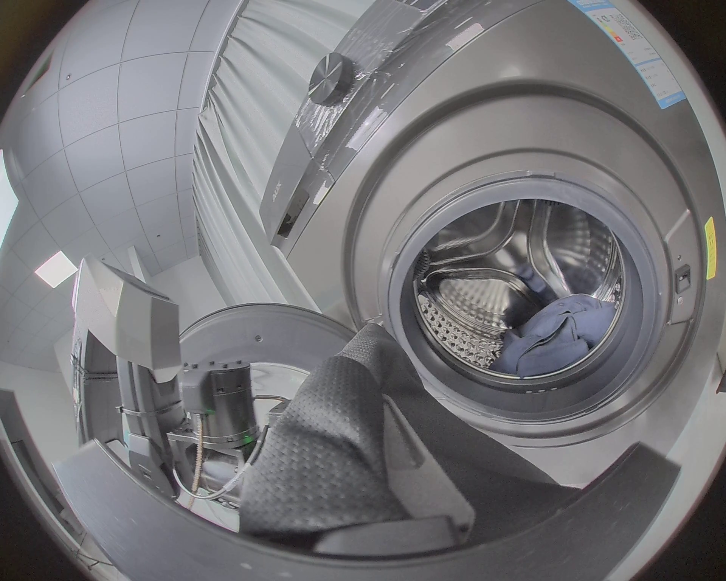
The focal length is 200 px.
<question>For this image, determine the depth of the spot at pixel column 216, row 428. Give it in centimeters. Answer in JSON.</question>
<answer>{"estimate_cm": 10.9}</answer>
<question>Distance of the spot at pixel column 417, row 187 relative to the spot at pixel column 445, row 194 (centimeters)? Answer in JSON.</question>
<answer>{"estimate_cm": 2.9}</answer>
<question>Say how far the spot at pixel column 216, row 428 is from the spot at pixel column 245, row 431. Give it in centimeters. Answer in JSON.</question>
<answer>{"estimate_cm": 2.3}</answer>
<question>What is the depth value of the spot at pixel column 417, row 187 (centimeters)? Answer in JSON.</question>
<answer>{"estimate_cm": 17.3}</answer>
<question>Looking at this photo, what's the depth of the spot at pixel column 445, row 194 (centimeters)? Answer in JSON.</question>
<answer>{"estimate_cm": 15.8}</answer>
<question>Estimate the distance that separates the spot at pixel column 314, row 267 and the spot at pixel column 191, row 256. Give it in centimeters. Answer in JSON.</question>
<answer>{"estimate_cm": 439.3}</answer>
